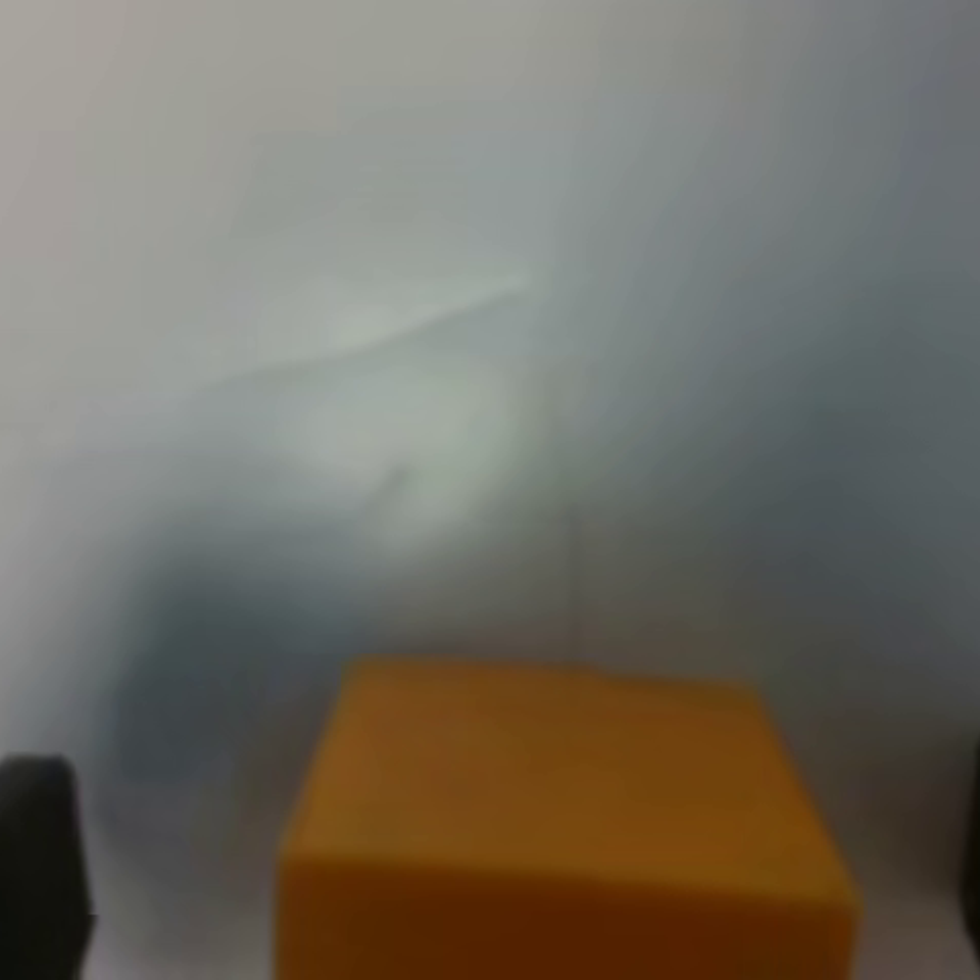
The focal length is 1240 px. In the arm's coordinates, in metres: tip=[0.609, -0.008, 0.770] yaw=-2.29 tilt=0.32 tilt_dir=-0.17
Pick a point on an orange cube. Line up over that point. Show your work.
Orange cube: at (562, 817)
Spot straight below the gripper: (497, 801)
Gap right in the image ≈ 0.008 m
Gap up in the image ≈ 0.009 m
Image right, in the arm's axes = (cos(yaw), sin(yaw)) = (cos(-2.29), sin(-2.29)) = (-0.659, -0.752)
Image up, in the arm's axes = (-sin(yaw), cos(yaw)) = (0.752, -0.659)
Move = gap right * image right + gap up * image up = 0.008 * (-0.659, -0.752) + 0.009 * (0.752, -0.659) = (0.001, -0.012) m
Target = tip + move = (0.609, -0.008) + (0.001, -0.012) = (0.610, -0.020) m
Distance to move = sqrt(0.001^2 + (-0.012)^2) = 0.012 m
Lined up before moving (within 0.02 m)? 0.012 < 0.02, so yes
